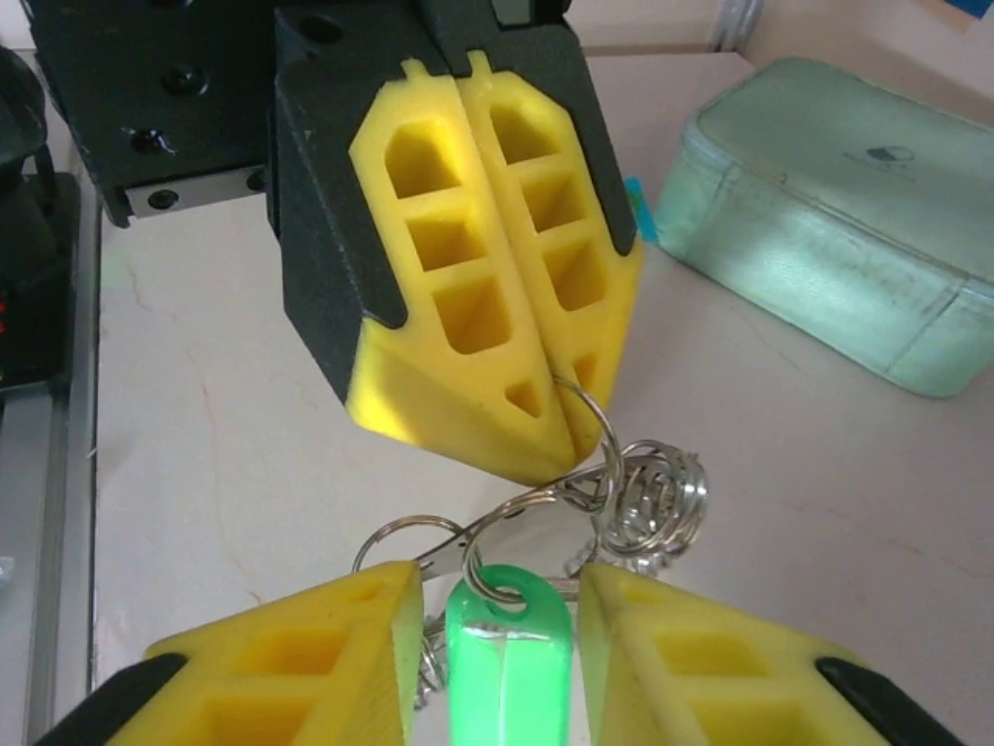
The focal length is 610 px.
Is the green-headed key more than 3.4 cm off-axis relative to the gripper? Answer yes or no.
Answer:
No.
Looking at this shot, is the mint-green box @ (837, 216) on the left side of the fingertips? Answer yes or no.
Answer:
No.
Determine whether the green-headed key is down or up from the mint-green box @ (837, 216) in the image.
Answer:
down
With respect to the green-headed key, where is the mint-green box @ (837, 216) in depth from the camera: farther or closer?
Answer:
farther
